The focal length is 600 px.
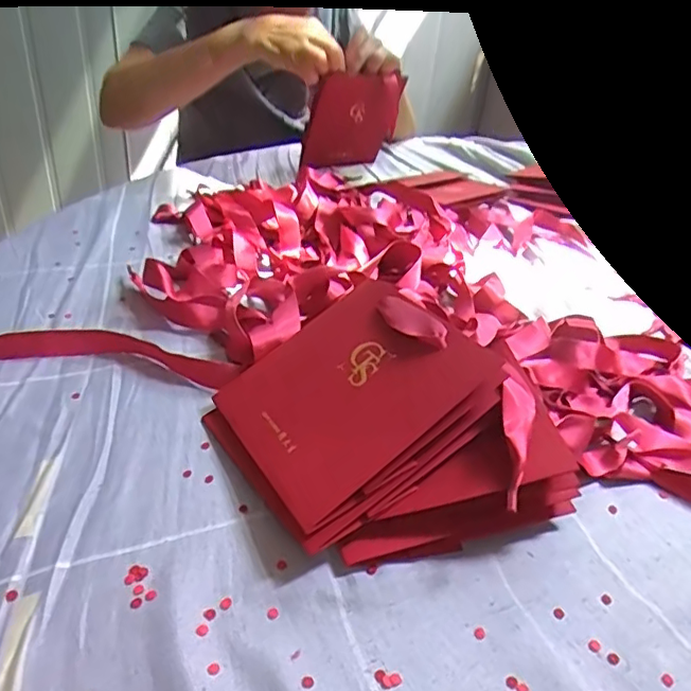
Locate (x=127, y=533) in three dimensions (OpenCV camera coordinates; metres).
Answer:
(-0.116, 0.100, 0.316)

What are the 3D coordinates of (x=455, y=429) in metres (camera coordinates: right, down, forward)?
(0.060, 0.046, 0.327)

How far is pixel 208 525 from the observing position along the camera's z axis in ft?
1.07

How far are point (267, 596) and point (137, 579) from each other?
0.213 feet

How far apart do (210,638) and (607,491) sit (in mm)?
259

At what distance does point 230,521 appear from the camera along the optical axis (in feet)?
1.08

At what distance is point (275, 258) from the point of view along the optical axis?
59.4 centimetres

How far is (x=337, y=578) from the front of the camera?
0.31m

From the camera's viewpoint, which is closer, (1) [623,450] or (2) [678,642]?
(2) [678,642]

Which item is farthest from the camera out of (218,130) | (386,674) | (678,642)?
(218,130)

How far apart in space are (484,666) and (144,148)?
1536 millimetres

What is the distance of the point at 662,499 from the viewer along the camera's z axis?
0.38 m

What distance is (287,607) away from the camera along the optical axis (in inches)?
11.44

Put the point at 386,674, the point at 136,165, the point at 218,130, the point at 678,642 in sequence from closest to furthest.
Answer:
the point at 386,674 < the point at 678,642 < the point at 218,130 < the point at 136,165

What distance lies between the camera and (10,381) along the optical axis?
0.41 metres

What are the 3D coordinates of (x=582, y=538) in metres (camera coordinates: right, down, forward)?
(0.138, 0.113, 0.347)

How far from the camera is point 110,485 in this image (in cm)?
34.4

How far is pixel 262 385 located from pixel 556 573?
20.6cm

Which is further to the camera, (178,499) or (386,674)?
(178,499)

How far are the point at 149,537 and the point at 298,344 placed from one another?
0.16 metres

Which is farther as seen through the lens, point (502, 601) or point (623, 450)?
point (623, 450)

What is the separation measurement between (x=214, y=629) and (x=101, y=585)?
0.200 feet

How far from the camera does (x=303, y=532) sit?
0.972 feet
